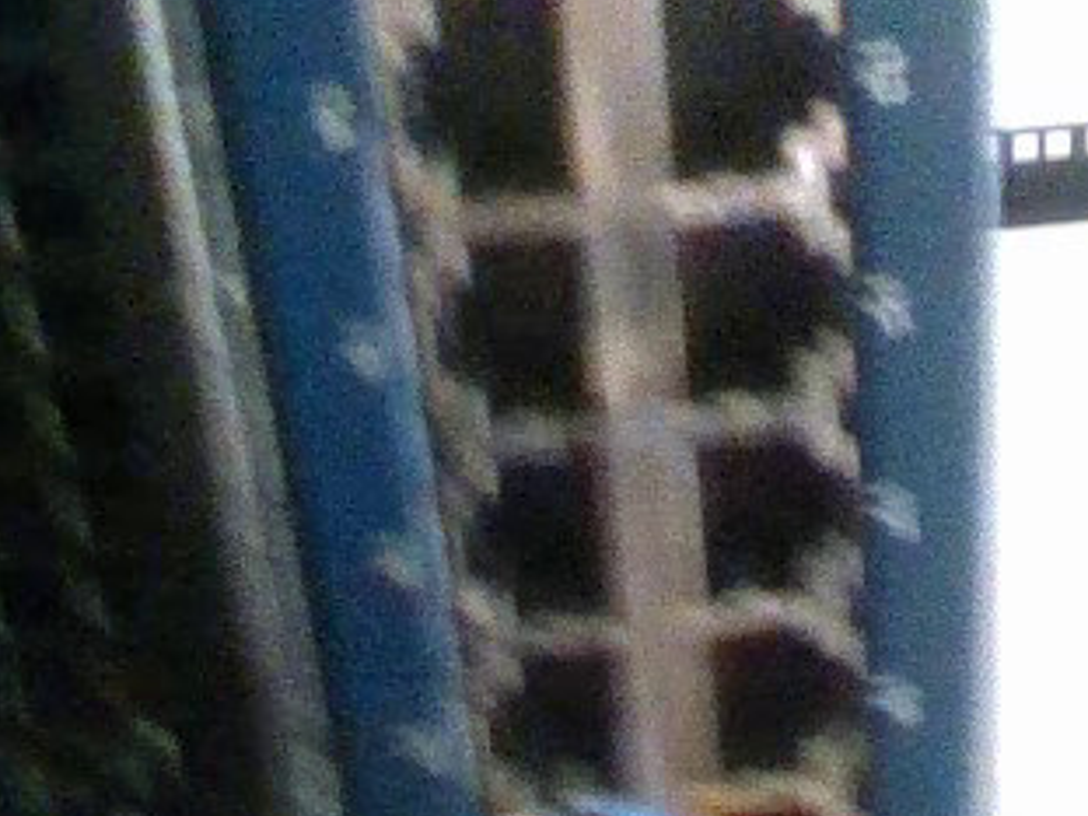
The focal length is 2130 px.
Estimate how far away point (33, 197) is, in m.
0.112
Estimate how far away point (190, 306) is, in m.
0.116
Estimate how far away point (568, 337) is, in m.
0.131
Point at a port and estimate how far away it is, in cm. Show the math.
Pixel: (750, 57)
Edge pixels: (670, 77), (841, 64)
Size in the image = √((841 − 670)² + (77 − 64)²) = 171 px
Real size ≈ 1.0 cm
Distance from the camera = focal length × real size ÷ size in the image = 2130 × 1.0 ÷ 171 = 12.5 cm
